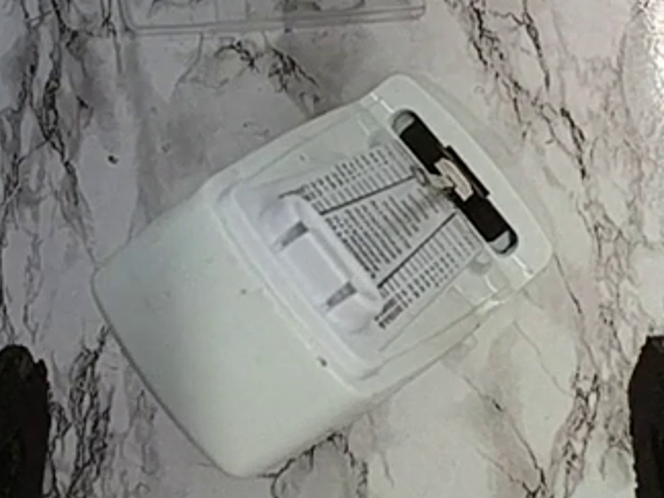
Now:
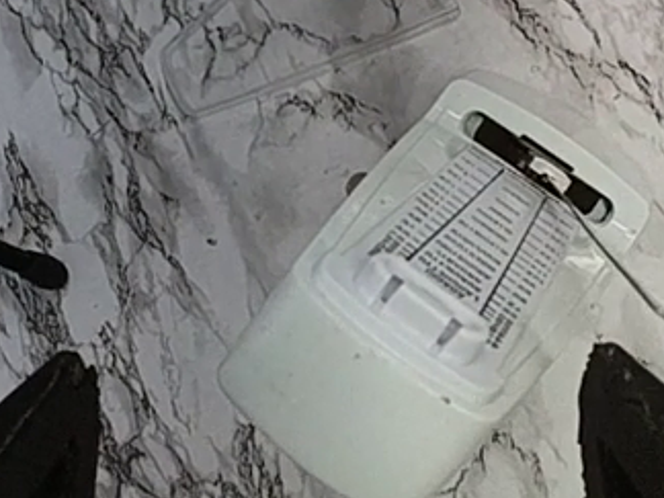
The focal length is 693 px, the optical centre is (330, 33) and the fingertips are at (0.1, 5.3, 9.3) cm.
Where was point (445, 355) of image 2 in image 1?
[332, 316]
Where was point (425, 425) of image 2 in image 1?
[294, 382]
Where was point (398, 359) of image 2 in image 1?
[284, 306]
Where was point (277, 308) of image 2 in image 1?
[174, 222]
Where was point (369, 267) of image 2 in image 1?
[278, 207]
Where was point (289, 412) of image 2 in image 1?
[157, 332]
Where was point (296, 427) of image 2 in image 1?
[159, 349]
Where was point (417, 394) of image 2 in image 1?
[294, 347]
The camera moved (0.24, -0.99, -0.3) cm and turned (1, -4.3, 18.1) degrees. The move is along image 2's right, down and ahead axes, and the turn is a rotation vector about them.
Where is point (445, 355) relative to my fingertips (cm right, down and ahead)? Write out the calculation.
In image 1: (332, 316)
Lens distortion: too large to triangulate
Estimated depth ≈ 8.8 cm
Right of the camera ≈ 1.6 cm
Down from the camera ≈ 4.5 cm
From the fingertips = (right, down, depth) − fingertips = (1.6, 4.5, 8.8) − (0.1, 5.3, 9.3) = (1.5, -0.8, -0.5) cm
If I closed now, would that point be between the fingertips? yes
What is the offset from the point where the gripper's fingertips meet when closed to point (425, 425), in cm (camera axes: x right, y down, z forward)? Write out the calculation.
In image 1: (294, 382)
Lens distortion: too large to triangulate
Estimated depth ≈ 8.5 cm
Right of the camera ≈ 1.3 cm
Down from the camera ≈ 5.5 cm
From the fingertips = (right, down, depth) − fingertips = (1.3, 5.5, 8.5) − (0.1, 5.3, 9.3) = (1.2, 0.2, -0.8) cm
If I closed now, would that point be between the fingertips? yes
